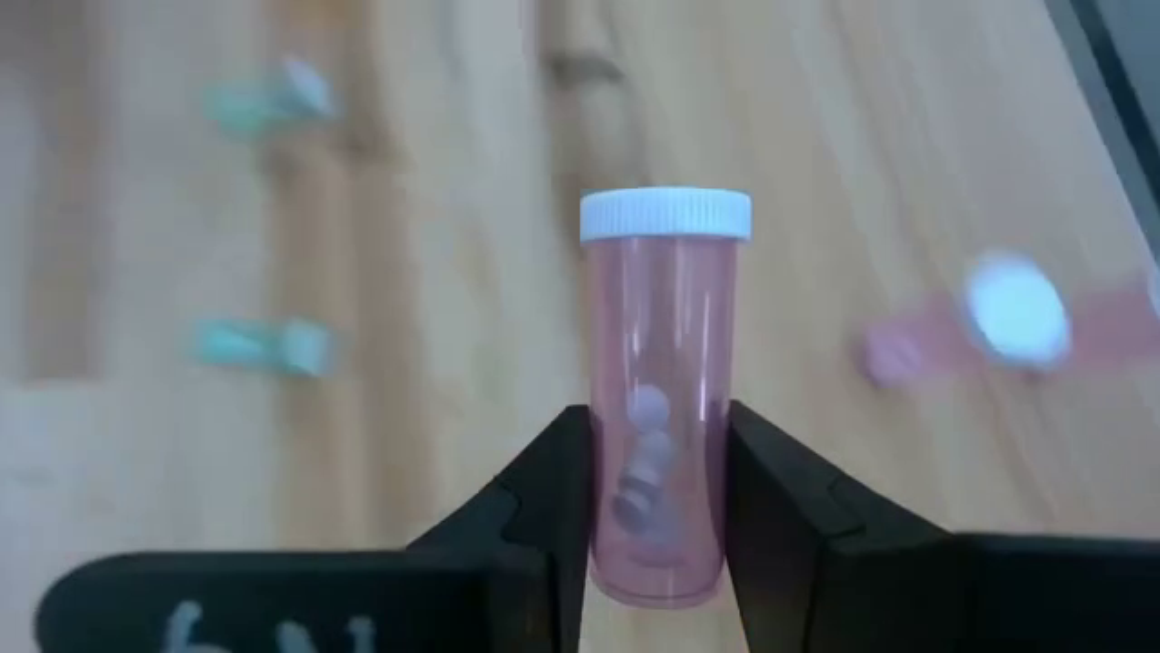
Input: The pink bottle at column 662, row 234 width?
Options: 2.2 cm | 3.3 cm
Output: 2.2 cm
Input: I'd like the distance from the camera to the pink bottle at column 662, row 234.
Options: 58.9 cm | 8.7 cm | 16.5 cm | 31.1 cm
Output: 8.7 cm
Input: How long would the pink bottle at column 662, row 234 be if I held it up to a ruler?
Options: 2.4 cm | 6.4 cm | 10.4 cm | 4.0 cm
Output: 6.4 cm
